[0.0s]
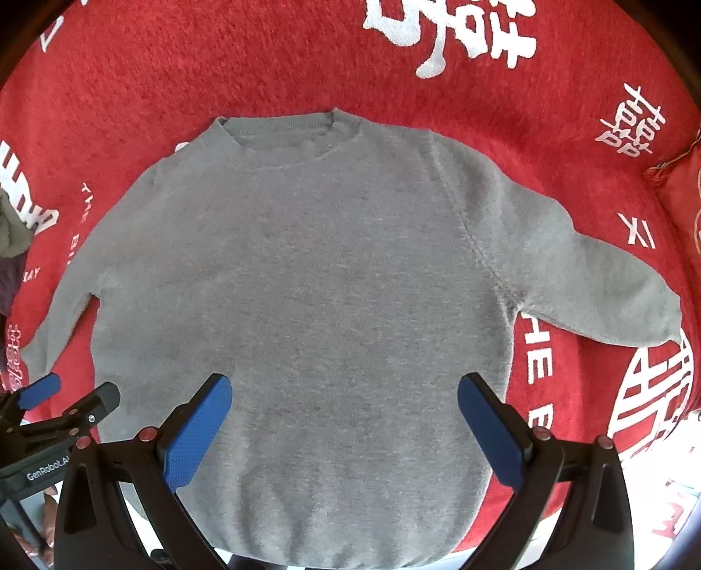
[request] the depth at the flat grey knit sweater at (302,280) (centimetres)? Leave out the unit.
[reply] 22.0
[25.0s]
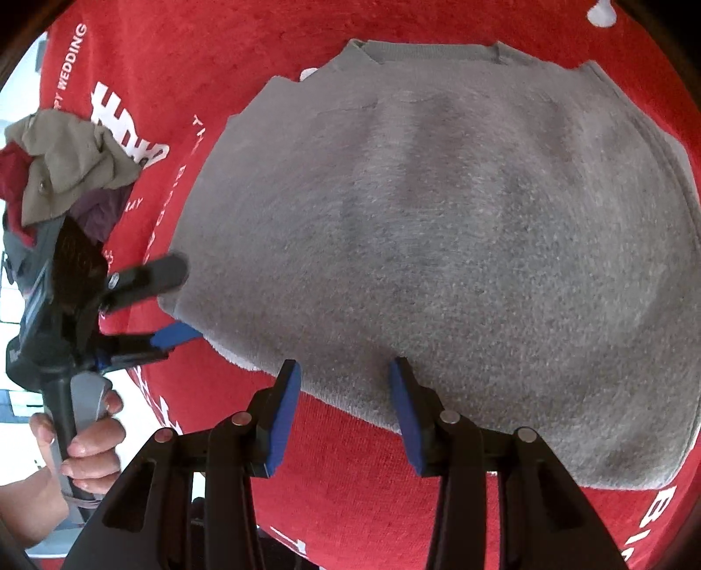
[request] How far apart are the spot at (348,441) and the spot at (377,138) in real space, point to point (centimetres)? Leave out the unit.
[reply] 18.3
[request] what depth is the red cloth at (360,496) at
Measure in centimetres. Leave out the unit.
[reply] 13.6
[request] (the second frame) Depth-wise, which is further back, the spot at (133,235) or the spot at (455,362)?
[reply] spot at (133,235)
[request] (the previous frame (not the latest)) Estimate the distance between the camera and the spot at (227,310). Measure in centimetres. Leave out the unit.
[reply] 21.4
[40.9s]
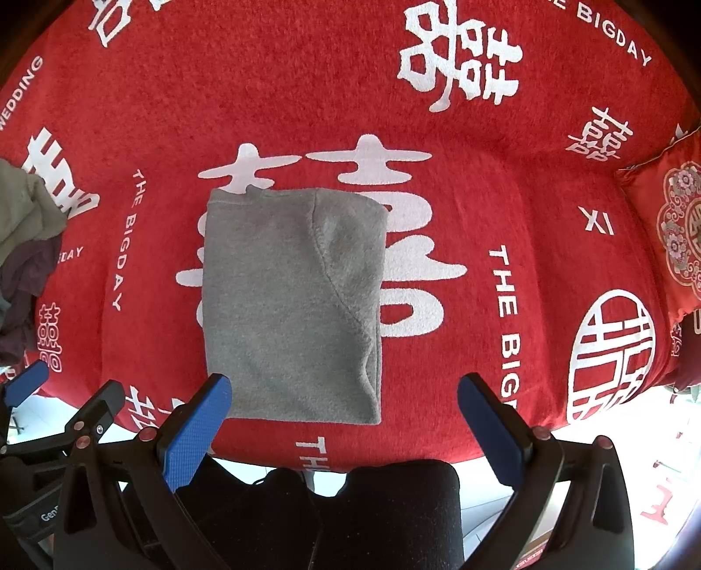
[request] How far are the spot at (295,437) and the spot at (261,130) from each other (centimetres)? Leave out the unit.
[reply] 42.9
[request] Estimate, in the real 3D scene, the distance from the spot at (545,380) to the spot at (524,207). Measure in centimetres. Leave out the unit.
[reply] 25.0
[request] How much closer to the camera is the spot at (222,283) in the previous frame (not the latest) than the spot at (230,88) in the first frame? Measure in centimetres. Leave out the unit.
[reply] 3.0
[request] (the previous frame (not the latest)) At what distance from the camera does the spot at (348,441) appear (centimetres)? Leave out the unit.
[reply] 14.3
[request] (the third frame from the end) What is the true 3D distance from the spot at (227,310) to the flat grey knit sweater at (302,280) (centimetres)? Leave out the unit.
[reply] 6.9
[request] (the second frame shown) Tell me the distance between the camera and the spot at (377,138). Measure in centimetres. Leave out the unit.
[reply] 14.8
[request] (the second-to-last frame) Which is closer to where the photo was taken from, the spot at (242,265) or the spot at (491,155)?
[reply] spot at (491,155)
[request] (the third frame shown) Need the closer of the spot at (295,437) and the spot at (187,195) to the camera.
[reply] spot at (295,437)
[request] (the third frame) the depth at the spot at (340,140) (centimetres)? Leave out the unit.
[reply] 35.3
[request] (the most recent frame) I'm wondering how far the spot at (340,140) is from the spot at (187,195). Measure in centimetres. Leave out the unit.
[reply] 26.1
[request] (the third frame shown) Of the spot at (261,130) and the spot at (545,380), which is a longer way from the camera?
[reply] spot at (261,130)
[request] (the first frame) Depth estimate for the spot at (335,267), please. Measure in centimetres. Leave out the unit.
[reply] 22.2
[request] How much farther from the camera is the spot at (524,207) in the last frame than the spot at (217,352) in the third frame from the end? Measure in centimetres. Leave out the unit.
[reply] 12.1
